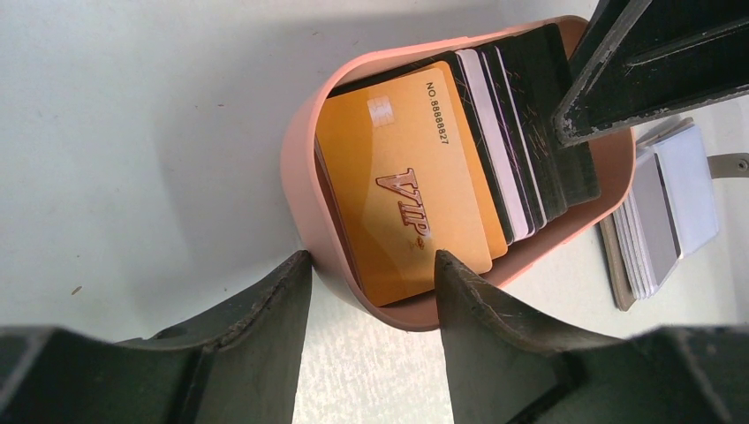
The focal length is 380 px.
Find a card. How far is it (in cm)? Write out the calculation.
Position in the image: (406, 202)
Endpoints: (374, 85), (433, 285)
Size in the image = √((433 - 374)² + (285 - 85)²) = 209 px
Physical size ≈ 8.3 cm
Depth = focal length · physical size / size in the image = 380 · 8.3 / 209 = 15.1 cm
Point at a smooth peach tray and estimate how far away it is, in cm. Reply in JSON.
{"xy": [521, 258], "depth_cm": 16.7}
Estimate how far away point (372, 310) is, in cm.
12.4
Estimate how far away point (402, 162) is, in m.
0.150
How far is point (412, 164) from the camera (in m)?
0.151
